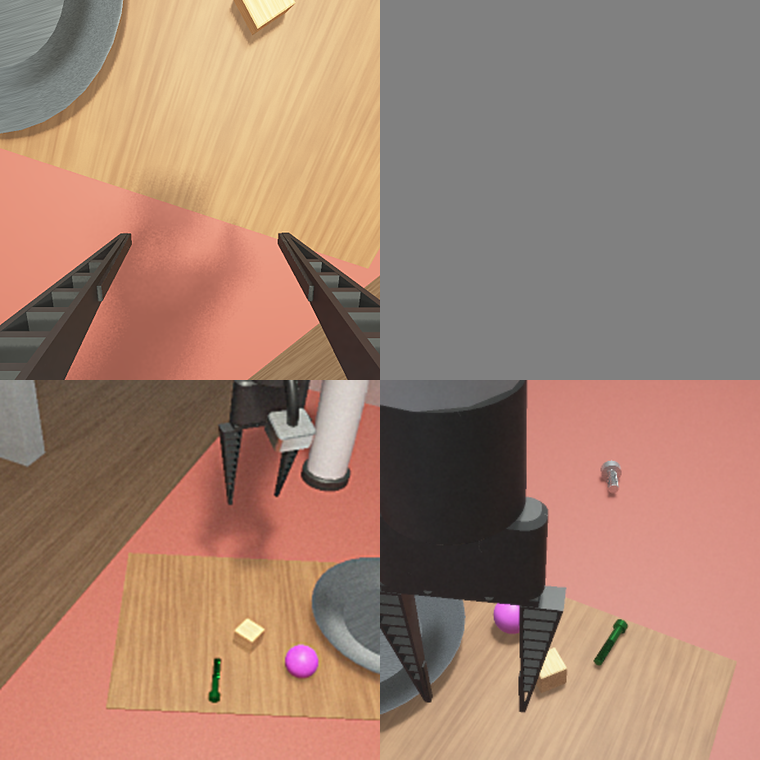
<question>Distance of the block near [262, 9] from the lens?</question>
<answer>0.220 metres</answer>
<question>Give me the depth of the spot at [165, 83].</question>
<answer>0.265 metres</answer>
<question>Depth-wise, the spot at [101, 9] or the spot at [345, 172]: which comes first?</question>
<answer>the spot at [101, 9]</answer>
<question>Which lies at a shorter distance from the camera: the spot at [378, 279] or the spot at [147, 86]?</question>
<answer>the spot at [147, 86]</answer>
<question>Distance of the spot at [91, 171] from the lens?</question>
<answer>0.289 metres</answer>
